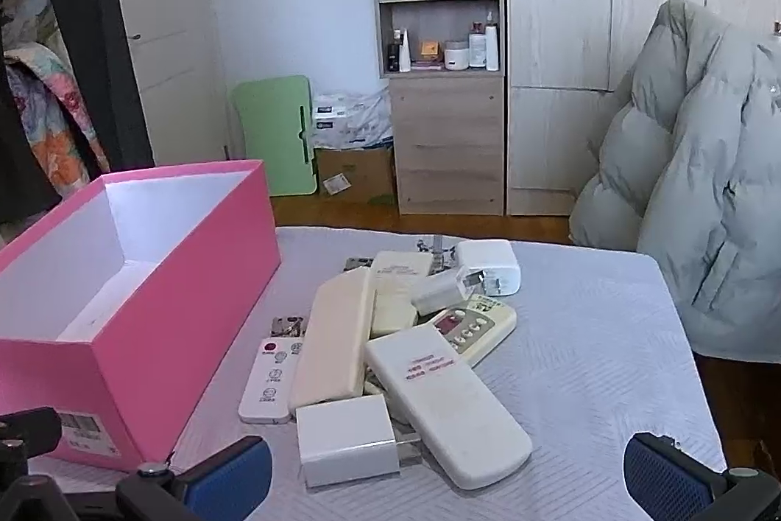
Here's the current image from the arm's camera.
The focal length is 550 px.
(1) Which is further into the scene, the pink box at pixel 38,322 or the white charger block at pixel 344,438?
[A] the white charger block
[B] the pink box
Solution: B
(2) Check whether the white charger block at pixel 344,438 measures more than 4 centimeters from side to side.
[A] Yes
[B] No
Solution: A
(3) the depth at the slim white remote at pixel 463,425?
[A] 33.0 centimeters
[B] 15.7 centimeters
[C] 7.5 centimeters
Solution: A
